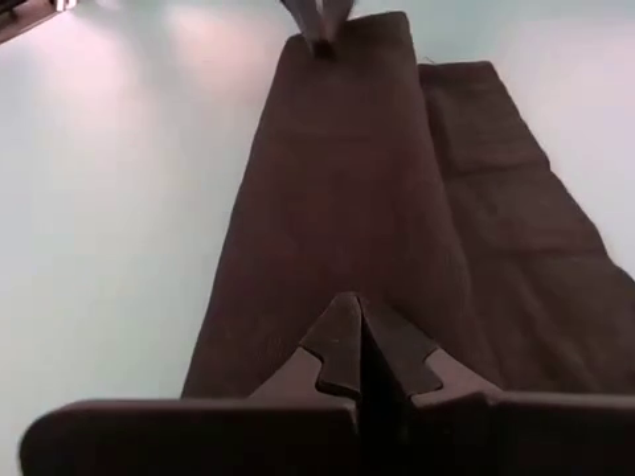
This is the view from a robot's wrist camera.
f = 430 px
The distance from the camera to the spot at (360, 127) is 20.4 cm.
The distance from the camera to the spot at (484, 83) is 24.5 cm.
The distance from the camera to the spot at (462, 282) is 14.4 cm.
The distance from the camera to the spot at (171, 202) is 18.6 cm.
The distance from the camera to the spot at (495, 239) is 16.1 cm.
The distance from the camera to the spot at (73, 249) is 16.8 cm.
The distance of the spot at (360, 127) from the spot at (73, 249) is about 13.6 cm.
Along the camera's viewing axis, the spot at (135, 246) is 16.8 cm out.
